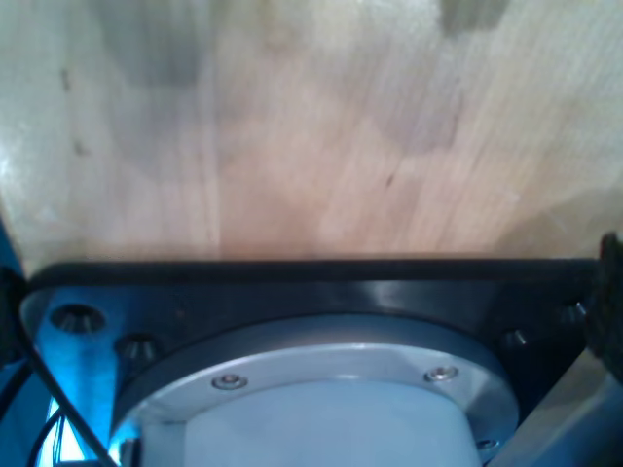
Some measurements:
Prompt: For this photo, is the pale wooden tabletop at (311, 127) or the black plate at (311, 288) closer to the camera?
[A] the pale wooden tabletop
[B] the black plate
Response: [A] the pale wooden tabletop

Prompt: What is the Euclidean distance between the silver flange at (332, 370) and the black plate at (311, 288)?
[A] 0.9 inches
[B] 3.5 inches
[C] 1.8 inches
Response: [A] 0.9 inches

Prompt: Report the point-to-point distance between the spot at pixel (89, 113) and the pale wooden tabletop at (311, 127).
[A] 2.5 inches
[B] 1.6 inches
Response: [B] 1.6 inches

Prompt: Compute the depth of the silver flange at (332, 370) in camera coordinates.
[A] 3.9 inches
[B] 5.7 inches
Response: [B] 5.7 inches

